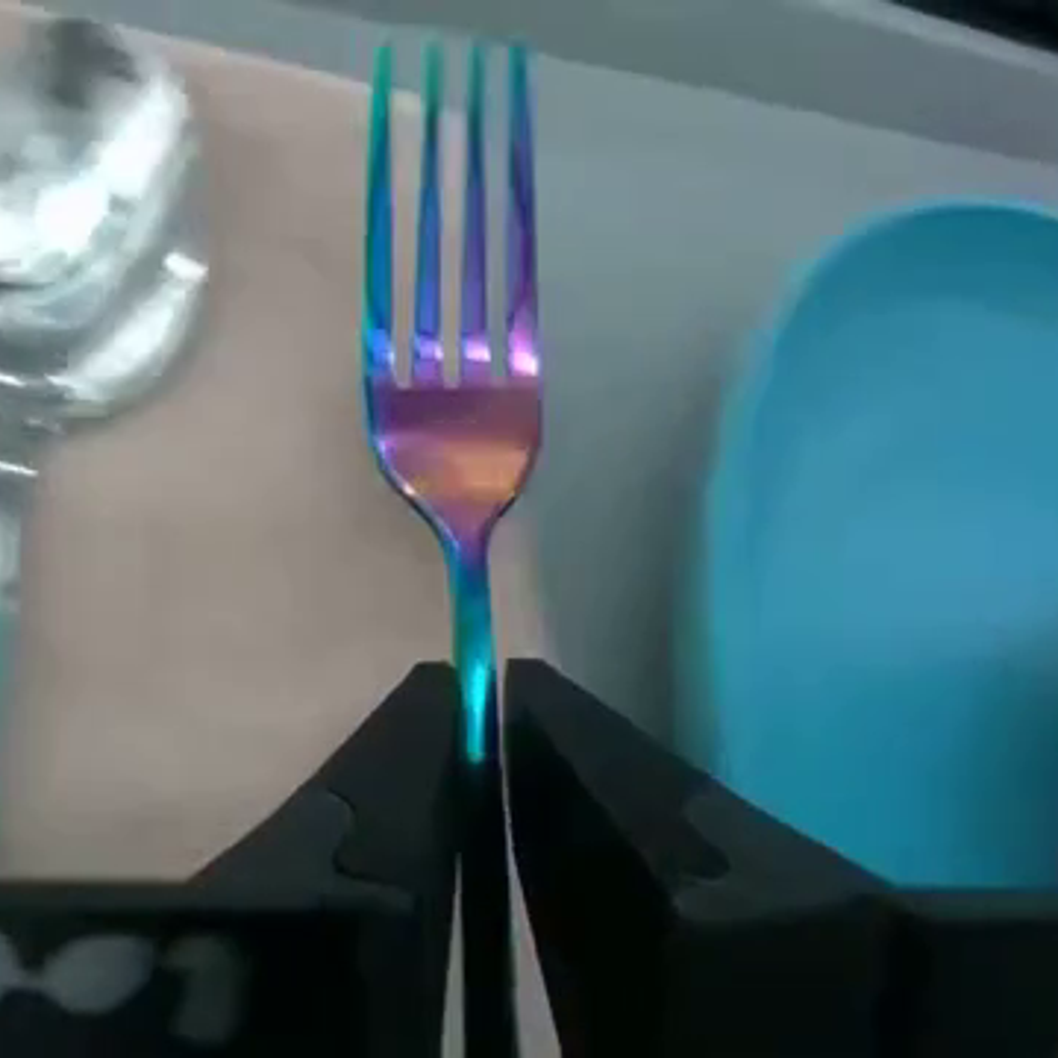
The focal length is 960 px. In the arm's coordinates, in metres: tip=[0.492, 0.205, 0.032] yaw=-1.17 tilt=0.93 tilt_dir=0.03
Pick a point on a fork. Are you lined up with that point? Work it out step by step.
Fork: at (448, 383)
Going straight down, the gripper lands at: (389, 761)
Error right in the picture ~ -0.007 m (measured in the arm's xy plane; from this camera angle, the point appears right of the landing spot)
Error up in the picture ~ 0.041 m
Picture right, in the arm's axes = (cos(yaw), sin(yaw)) = (cos(-1.17), sin(-1.17)) = (0.390, -0.921)
Picture up, in the arm's axes = (-sin(yaw), cos(yaw)) = (0.921, 0.390)
Move = error right * picture right + error up * picture up = -0.007 * (0.390, -0.921) + 0.041 * (0.921, 0.390) = (0.035, 0.022) m
New position = tip + move = (0.492, 0.205) + (0.035, 0.022) = (0.527, 0.227) m
Length of the move = sqrt(0.035**2 + 0.022**2) = 0.041 m
Lined up (within 0.02 m)? 0.041 >= 0.02, so no
